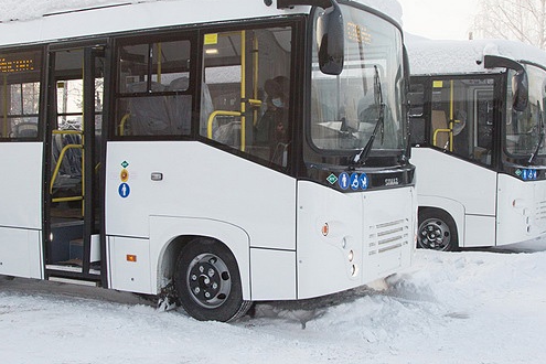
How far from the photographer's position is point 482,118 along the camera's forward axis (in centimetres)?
1160

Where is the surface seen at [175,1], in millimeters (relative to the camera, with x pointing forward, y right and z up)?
(7307, -902, 1677)

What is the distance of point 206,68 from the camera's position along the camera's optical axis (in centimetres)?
699

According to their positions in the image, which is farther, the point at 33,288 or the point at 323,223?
the point at 33,288

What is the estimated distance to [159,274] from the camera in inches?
292

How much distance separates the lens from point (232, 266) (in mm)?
7085

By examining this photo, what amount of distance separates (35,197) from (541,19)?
29656mm

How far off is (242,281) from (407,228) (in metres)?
1.90

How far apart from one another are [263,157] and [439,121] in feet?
19.6

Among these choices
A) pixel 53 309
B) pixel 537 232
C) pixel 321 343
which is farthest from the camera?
pixel 537 232

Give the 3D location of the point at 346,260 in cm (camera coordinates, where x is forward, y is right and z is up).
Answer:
(677, 63, -67)

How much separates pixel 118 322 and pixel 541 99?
26.0 ft

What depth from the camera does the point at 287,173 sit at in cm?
656

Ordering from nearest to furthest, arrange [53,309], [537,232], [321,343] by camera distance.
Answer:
[321,343] → [53,309] → [537,232]

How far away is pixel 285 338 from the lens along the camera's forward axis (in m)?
6.70

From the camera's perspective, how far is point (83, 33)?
790cm

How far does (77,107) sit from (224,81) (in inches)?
93.2

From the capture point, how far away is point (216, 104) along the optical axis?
22.8ft

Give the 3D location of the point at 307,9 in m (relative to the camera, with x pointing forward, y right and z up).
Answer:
(6.55, 0.29, 1.44)

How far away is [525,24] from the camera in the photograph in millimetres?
33976

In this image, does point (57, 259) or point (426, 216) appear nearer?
point (57, 259)

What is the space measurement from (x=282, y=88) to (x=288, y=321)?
2.18 m

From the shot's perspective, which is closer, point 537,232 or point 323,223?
point 323,223
